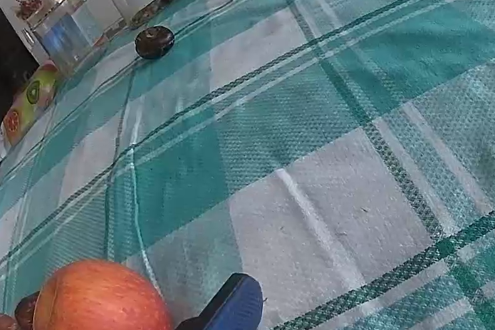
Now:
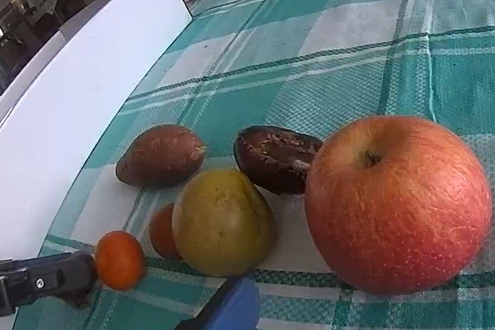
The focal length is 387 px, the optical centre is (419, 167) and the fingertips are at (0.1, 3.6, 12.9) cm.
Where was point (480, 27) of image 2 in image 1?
[170, 119]
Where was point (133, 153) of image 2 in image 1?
out of view
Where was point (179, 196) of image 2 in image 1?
out of view
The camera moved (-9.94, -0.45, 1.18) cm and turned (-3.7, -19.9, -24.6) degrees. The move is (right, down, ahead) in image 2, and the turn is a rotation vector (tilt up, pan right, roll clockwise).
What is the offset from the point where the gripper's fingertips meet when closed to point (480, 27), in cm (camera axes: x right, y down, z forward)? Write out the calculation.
Match in image 1: (170, 119)
Lens distortion: too large to triangulate
Estimated depth ≈ 25.6 cm
Right of the camera ≈ 4.3 cm
Down from the camera ≈ -9.8 cm
From the fingertips = (right, down, depth) − fingertips = (4.3, -9.8, 25.6) − (0.1, 3.6, 12.9) = (4.2, -13.4, 12.7) cm
Would the fingertips close on that exact spot? no
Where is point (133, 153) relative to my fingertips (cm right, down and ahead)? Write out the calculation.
Match in image 1: out of view, so can't triangulate
Estimated depth ≈ 19.8 cm
Right of the camera ≈ -18.3 cm
Down from the camera ≈ -0.9 cm
From the fingertips = (right, down, depth) − fingertips = (-18.3, -0.9, 19.8) − (0.1, 3.6, 12.9) = (-18.4, -4.5, 6.9) cm
Would the fingertips close on that exact spot? no
